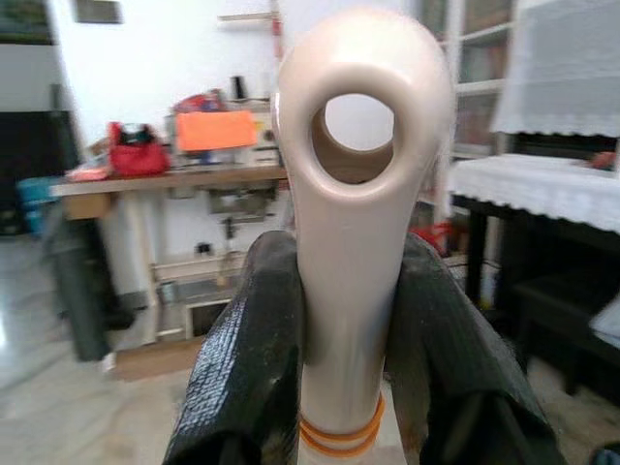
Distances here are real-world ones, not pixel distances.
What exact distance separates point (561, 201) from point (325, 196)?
41.65 inches

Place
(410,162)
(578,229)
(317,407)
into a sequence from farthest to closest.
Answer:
(578,229) > (317,407) > (410,162)

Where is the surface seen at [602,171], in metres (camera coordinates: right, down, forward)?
(0.711, -0.147, 0.967)

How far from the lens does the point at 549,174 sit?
38.68 inches

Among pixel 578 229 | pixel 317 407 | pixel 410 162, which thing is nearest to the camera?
pixel 410 162

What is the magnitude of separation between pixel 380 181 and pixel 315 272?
0.81 inches

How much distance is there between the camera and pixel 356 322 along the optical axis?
2.99 inches

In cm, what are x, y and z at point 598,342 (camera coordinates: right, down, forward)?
(59.3, 23.0, 81.7)

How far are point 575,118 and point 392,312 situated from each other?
1319mm

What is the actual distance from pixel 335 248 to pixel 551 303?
1.037 metres

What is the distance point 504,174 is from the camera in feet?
3.547

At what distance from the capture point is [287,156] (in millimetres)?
68

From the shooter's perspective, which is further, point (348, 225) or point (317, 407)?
point (317, 407)

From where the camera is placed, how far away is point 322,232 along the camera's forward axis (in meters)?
0.069

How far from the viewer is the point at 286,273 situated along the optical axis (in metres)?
0.071

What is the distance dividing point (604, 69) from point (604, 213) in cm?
46.9

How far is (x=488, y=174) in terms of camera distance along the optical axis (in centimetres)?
112.5

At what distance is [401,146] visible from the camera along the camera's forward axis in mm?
65

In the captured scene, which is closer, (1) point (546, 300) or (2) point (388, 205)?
(2) point (388, 205)

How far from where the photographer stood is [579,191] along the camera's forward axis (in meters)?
0.908

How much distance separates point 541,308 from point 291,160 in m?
1.051

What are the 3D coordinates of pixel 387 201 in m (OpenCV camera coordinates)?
(0.012, -0.005, 0.064)

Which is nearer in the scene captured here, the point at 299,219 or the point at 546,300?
the point at 299,219
